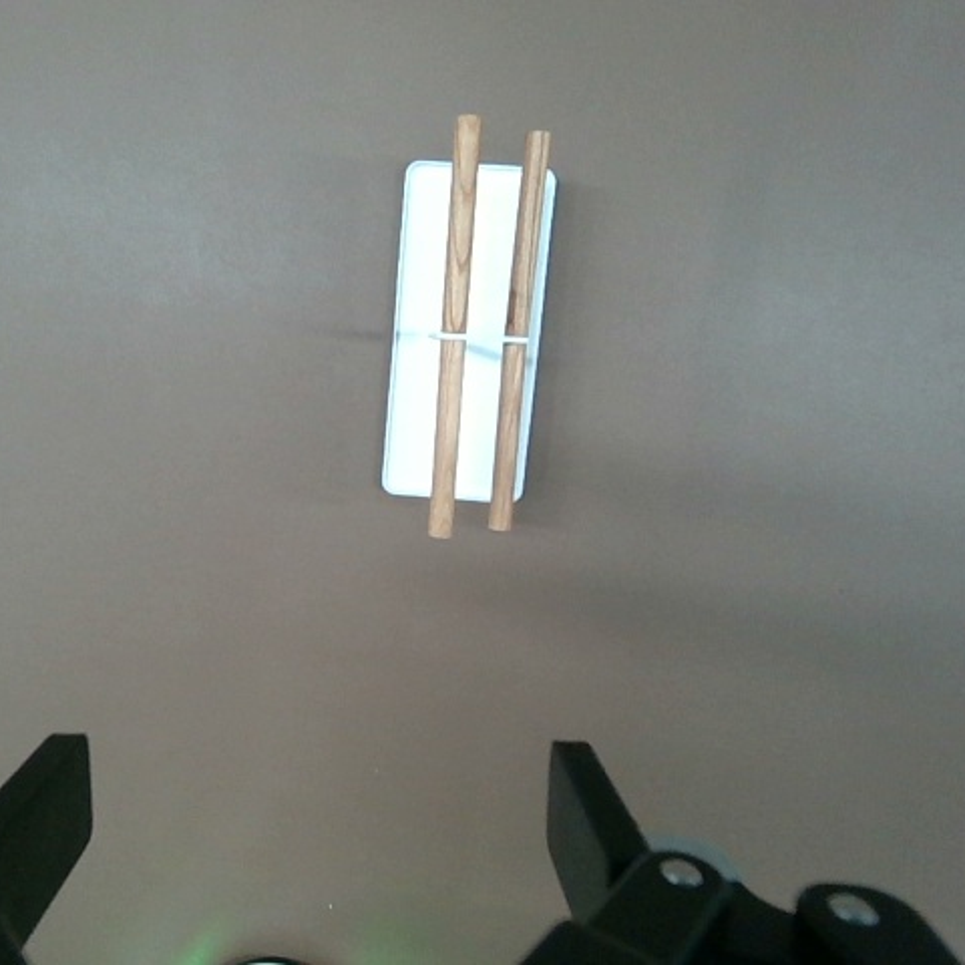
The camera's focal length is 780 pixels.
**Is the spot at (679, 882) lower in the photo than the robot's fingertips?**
Yes.

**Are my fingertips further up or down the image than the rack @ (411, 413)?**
In the image, the fingertips appear further down.

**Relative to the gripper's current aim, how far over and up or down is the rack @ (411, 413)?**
Jog 4.0 cm right and 8.3 cm up.

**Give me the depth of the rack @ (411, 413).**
57.8 cm, roughly.

